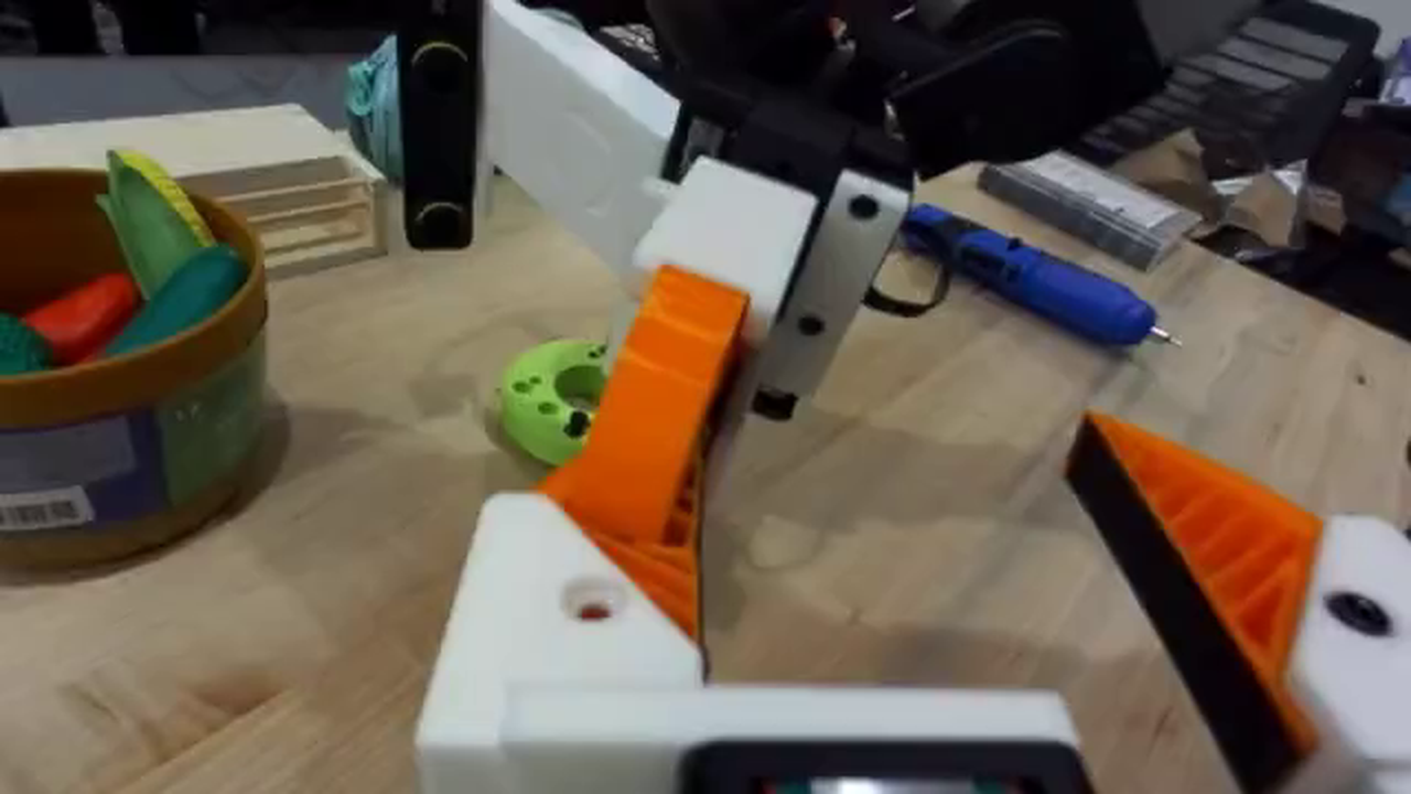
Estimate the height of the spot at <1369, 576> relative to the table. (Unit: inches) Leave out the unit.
8.8
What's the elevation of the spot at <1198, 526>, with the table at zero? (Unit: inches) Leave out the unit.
8.4
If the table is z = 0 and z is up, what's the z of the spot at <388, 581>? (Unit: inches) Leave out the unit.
0.0
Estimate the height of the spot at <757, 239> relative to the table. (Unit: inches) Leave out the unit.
7.9
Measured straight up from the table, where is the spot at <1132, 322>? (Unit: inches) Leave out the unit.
1.3
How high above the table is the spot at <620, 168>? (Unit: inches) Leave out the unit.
7.0
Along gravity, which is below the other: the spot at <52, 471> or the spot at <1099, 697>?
spot at <1099, 697>
